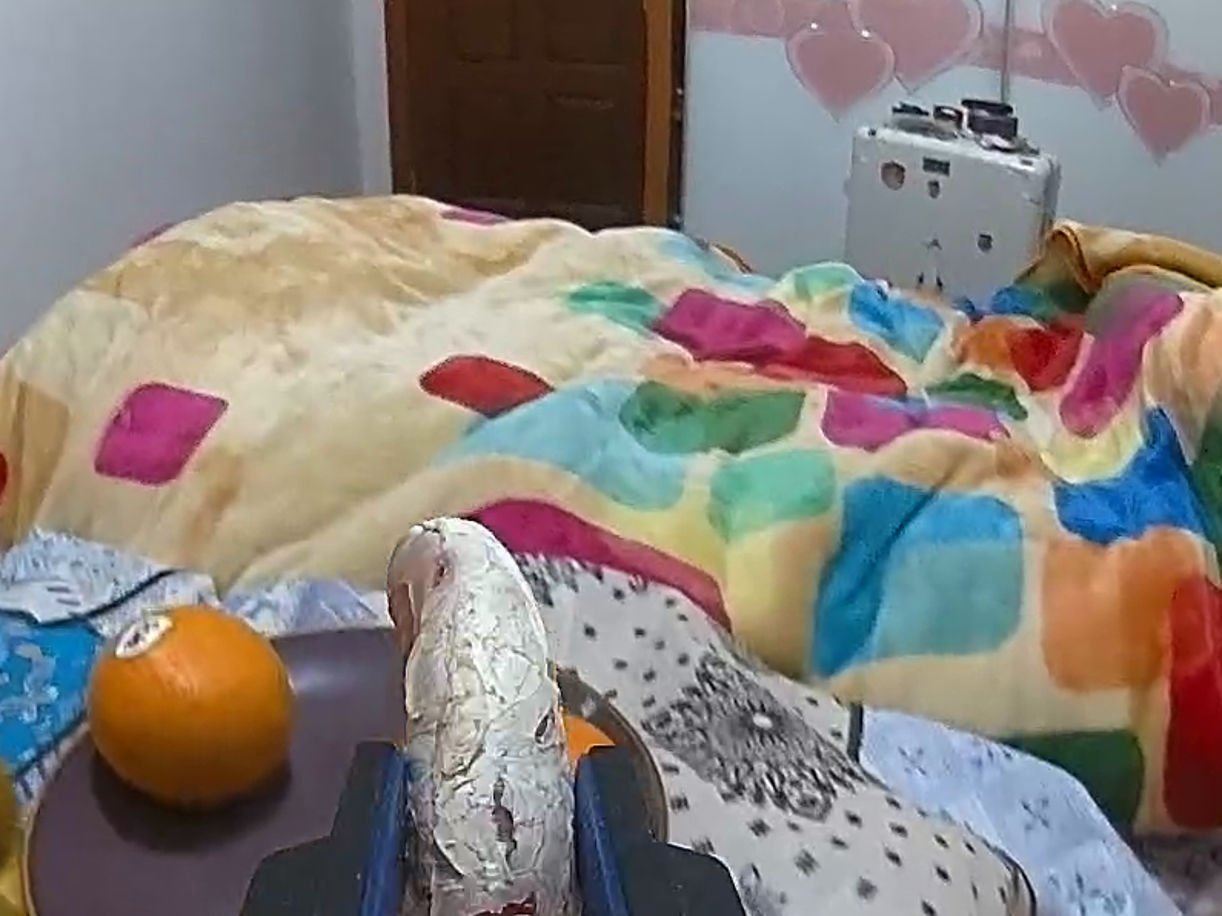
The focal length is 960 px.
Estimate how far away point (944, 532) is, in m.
0.501
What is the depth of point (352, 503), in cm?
56.9
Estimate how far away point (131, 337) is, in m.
0.724
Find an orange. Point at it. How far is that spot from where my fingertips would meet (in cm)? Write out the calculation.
Where the fingertips would meet: at (487, 808), depth ≈ 12.9 cm
Orange: at (186, 695), depth ≈ 27.1 cm
Ahead = object depth - fingertip depth = 27.1 - 12.9 = 14.2 cm
Right of the fingertips ≈ -8.8 cm
Down from the fingertips ≈ 0.8 cm
Straight-line distance = √(ahead² + right² + down²) = √(14.2² + (-8.8)² + 0.8²) = 16.7 cm
